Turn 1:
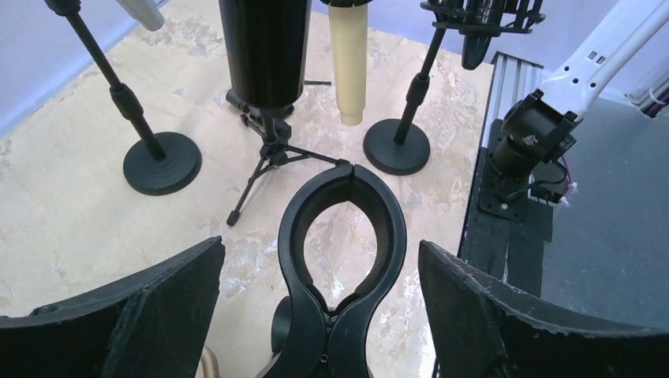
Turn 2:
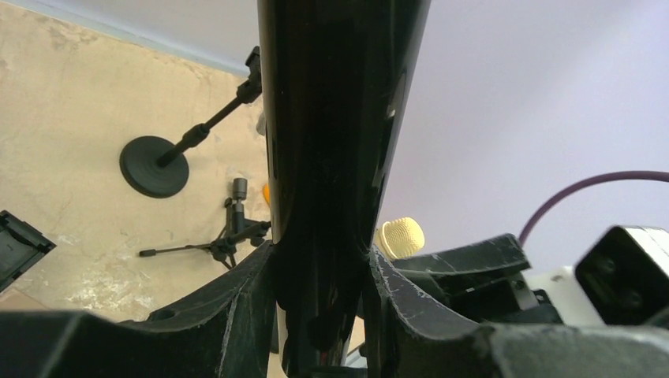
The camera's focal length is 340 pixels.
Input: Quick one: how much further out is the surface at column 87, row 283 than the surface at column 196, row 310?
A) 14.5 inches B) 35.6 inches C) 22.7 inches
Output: A
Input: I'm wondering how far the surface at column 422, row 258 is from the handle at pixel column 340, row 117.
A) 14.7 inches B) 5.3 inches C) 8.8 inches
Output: B
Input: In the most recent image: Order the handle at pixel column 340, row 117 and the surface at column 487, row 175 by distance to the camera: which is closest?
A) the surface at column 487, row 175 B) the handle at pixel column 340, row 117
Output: B
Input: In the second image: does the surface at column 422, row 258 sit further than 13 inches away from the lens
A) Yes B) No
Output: B
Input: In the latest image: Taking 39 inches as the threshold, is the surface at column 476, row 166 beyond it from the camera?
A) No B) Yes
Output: A
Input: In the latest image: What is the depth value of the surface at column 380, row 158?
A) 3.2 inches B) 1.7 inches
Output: A
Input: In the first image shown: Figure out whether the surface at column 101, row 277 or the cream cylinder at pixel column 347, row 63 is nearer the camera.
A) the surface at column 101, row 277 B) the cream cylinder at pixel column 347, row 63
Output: B
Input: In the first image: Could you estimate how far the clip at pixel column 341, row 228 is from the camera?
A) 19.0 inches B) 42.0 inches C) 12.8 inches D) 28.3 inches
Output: A
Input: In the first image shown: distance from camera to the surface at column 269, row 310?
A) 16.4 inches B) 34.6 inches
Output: A
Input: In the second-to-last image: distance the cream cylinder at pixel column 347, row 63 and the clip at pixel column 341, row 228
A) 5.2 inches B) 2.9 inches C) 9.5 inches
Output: C
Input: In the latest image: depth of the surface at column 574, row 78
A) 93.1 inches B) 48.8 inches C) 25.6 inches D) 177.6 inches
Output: C
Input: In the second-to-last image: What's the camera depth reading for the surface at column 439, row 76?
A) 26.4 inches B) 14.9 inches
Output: A
